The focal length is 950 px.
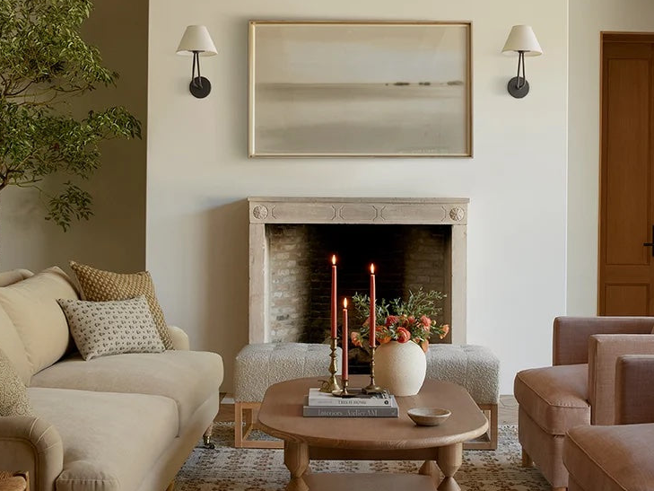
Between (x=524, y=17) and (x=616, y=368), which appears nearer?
(x=616, y=368)

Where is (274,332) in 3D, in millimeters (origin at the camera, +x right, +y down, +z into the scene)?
(-321, 540, 5911)

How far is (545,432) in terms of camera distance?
12.2 ft

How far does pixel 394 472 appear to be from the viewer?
13.3ft

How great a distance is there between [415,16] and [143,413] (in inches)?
137

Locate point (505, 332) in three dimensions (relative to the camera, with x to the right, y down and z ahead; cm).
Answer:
(111, 54, 586)

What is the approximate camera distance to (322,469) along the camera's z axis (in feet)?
13.7

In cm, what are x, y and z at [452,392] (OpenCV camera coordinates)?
(49, 58, 371)

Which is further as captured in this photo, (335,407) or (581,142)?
(581,142)

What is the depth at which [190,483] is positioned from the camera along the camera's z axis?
400cm

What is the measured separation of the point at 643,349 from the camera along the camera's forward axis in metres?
3.57

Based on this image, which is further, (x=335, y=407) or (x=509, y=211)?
(x=509, y=211)

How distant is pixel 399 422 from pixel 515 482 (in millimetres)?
1002

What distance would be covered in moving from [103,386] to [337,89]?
9.11ft

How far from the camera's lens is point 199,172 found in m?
5.88

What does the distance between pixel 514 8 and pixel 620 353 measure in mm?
2939

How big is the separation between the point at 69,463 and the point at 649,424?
5.79ft

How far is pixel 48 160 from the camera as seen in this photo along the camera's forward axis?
19.5 ft

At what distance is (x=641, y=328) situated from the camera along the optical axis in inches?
167

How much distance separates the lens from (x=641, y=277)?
21.9ft

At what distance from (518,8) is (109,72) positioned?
2.60 m
